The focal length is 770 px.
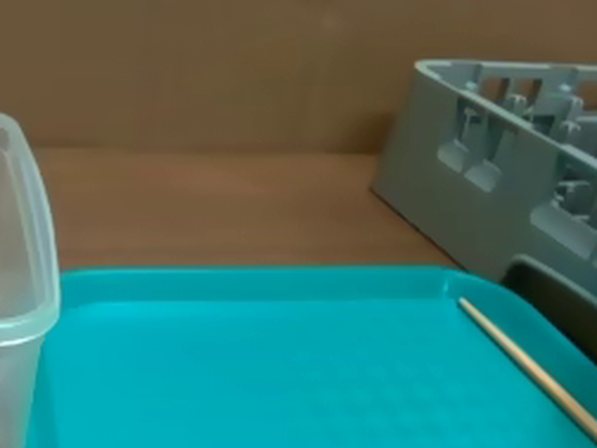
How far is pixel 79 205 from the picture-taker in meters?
0.521

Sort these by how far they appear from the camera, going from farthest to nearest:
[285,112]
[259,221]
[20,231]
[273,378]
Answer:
1. [285,112]
2. [259,221]
3. [273,378]
4. [20,231]

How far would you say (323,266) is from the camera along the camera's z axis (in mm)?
519

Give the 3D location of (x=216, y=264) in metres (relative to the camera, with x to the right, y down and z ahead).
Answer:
(-0.053, 0.026, 0.491)

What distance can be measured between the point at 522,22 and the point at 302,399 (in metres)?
0.455

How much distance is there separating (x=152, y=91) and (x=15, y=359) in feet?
1.357

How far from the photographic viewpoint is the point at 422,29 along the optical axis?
67.9 cm

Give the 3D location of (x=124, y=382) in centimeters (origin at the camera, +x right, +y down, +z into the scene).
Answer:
(-8.4, 7.7, 36.4)

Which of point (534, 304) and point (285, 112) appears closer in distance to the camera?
point (534, 304)

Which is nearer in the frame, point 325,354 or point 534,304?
point 325,354

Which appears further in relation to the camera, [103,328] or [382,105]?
[382,105]

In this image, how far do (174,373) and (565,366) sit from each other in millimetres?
214

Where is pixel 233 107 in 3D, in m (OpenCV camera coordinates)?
(-0.056, -0.096, 0.645)

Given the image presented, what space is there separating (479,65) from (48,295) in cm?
49.2

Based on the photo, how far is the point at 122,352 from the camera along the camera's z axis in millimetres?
384

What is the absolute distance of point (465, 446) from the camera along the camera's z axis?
15.01 inches

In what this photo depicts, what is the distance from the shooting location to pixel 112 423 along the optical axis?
1.106ft

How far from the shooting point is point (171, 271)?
0.434m

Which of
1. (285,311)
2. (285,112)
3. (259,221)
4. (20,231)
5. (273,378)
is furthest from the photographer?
(285,112)

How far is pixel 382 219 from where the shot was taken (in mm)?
604

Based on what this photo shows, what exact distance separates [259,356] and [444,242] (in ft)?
0.711

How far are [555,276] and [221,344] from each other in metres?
0.209

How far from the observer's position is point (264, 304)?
0.453 meters
